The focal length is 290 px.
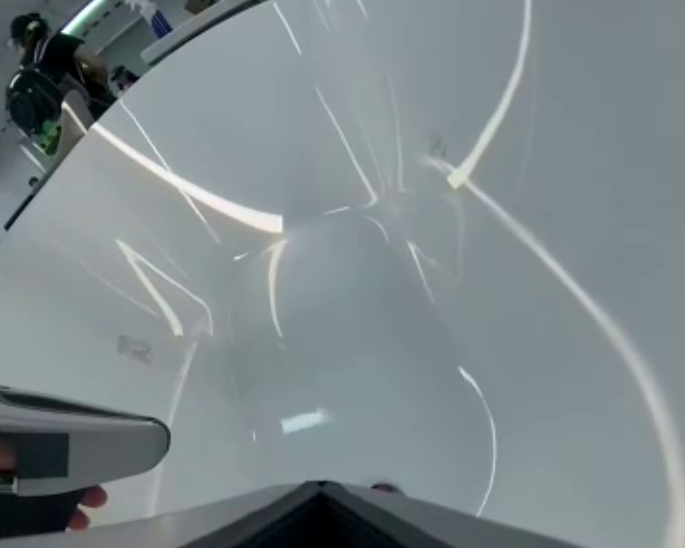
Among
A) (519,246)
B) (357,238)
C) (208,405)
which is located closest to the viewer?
(519,246)

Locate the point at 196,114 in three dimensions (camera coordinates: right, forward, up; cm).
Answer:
(-35.3, 66.7, 42.0)

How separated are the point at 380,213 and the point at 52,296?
0.59 m

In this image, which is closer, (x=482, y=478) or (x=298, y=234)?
(x=482, y=478)

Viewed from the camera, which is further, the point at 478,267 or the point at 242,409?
the point at 242,409

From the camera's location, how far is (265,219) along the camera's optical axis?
2.518 ft

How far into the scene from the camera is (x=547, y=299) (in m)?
0.21

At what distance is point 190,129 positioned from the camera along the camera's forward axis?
0.68 metres

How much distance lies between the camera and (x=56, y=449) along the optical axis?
66 millimetres

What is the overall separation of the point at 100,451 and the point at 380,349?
0.37 meters

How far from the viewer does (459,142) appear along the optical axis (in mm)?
294

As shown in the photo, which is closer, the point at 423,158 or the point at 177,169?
the point at 423,158

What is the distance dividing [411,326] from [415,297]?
1.95 inches

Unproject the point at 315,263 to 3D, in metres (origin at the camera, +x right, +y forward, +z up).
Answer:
(-0.056, 0.618, 0.023)

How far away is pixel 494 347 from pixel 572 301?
0.12 m

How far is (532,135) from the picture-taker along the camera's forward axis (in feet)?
0.63

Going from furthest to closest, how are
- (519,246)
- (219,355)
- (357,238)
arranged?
(357,238) → (219,355) → (519,246)

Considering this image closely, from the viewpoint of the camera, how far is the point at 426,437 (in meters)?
0.30

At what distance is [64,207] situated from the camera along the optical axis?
40.2cm

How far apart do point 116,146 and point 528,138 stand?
0.82 meters

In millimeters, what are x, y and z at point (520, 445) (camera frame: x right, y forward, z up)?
(183, 231, -160)

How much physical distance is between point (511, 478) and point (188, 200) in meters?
0.85

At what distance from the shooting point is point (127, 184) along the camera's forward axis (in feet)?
1.91
